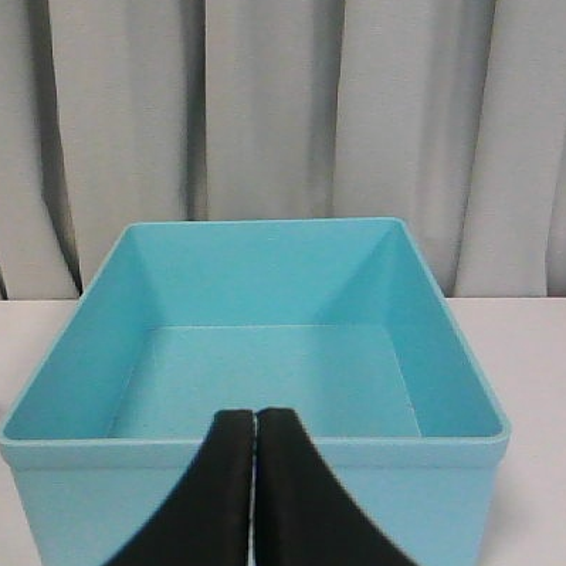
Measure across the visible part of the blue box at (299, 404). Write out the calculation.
Physical size ≈ 23.6 cm
Edge pixels: (16, 404), (497, 404)
Size in the image = 497 - 16 = 481 px
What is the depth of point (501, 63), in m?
0.56
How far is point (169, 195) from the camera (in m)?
0.63
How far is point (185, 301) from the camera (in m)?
0.61
